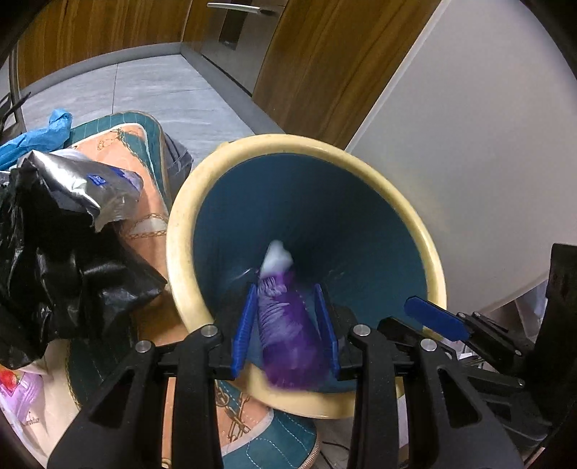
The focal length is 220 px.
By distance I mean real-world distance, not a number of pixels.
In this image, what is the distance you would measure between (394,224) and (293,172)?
0.13m

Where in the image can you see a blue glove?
(34,139)

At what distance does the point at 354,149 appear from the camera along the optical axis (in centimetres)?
26.8

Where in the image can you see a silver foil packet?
[78,188]

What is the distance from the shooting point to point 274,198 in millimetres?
228

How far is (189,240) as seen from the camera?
4.86 inches

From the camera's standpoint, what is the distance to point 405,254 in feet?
0.72

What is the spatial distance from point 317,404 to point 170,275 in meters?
0.11

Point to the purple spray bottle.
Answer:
(289, 325)

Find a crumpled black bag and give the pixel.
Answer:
[61, 267]

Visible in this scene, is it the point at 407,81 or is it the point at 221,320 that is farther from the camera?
the point at 407,81

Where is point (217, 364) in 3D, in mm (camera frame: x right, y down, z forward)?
(-23, 43, 64)

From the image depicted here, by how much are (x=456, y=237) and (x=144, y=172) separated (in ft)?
1.09

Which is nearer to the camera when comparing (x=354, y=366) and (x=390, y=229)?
(x=354, y=366)

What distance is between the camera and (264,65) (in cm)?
47.5

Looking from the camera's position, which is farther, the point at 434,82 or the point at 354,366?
the point at 434,82

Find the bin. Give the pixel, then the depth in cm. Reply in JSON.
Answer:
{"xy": [180, 217], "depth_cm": 12.7}

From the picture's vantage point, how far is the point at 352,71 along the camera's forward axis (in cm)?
31.1

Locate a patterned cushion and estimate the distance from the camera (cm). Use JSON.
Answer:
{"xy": [144, 224], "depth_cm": 14.9}

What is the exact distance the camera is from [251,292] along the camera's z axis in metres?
0.11

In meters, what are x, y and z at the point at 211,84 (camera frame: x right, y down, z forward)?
(-0.332, -0.672, 0.771)

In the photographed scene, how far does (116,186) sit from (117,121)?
7.81 inches

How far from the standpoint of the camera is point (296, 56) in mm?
387
